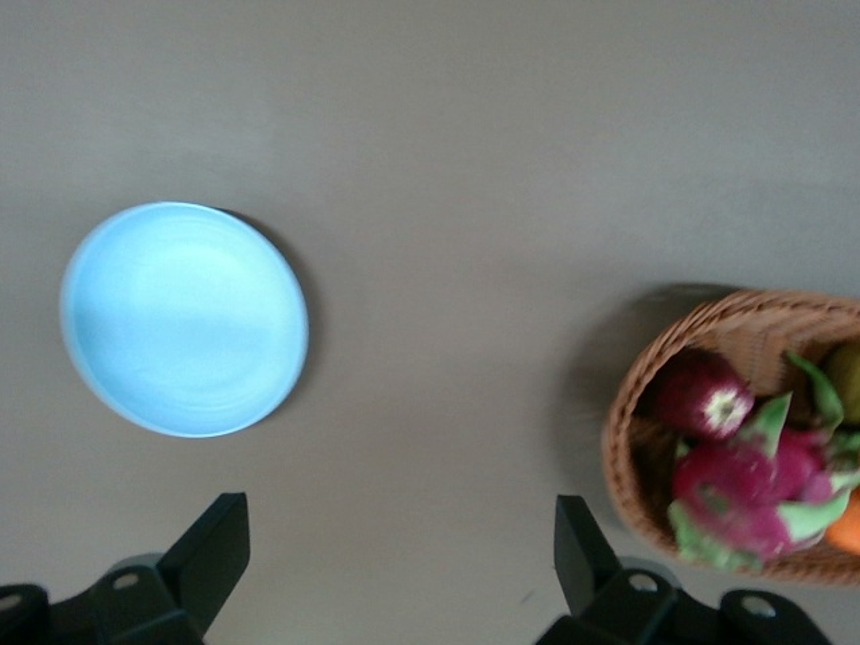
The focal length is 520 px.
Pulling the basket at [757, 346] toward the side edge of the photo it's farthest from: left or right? left
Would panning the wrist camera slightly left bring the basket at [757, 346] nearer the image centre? no
